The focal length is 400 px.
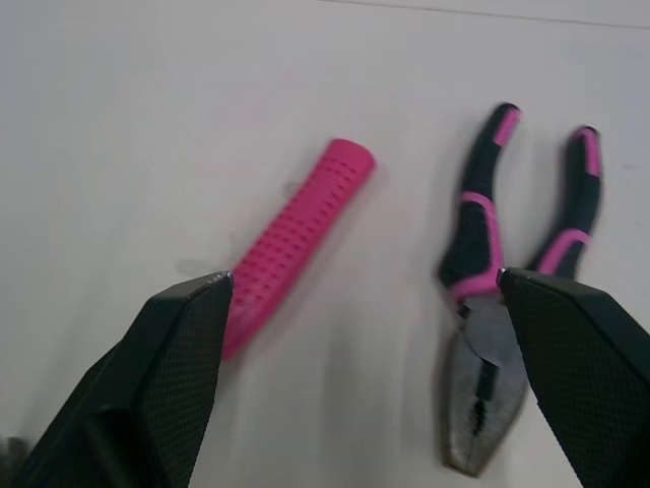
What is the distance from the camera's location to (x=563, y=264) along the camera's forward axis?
146mm

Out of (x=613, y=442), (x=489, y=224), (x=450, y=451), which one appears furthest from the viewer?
(x=489, y=224)

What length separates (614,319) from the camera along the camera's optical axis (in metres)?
0.067

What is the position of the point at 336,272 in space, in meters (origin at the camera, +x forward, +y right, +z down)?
(0.161, 0.003, 0.011)

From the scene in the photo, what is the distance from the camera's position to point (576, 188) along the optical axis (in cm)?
16.2

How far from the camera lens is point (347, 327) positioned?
0.150m

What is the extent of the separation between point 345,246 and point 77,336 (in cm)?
10.8

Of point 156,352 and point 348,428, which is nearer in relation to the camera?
point 156,352

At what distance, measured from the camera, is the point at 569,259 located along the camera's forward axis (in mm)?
147

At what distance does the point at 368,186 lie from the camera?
0.589 feet

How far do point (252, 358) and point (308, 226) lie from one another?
5.3 cm

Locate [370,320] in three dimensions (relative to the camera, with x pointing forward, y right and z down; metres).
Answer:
(0.151, 0.016, 0.028)

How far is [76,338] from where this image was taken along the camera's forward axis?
0.148m

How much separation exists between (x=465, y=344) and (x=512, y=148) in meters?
0.103

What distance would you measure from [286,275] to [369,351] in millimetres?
41

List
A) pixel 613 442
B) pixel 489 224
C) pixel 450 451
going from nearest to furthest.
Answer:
1. pixel 613 442
2. pixel 450 451
3. pixel 489 224

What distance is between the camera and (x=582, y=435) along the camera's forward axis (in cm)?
6.9

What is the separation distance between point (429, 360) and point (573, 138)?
0.393 ft

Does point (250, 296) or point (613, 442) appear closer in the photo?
point (613, 442)

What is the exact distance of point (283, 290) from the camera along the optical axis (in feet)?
0.478

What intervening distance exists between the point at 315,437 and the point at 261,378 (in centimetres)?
2.7

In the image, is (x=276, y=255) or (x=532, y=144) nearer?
(x=276, y=255)

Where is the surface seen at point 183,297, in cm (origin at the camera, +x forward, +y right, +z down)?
(7.5, -2.7, 1.0)
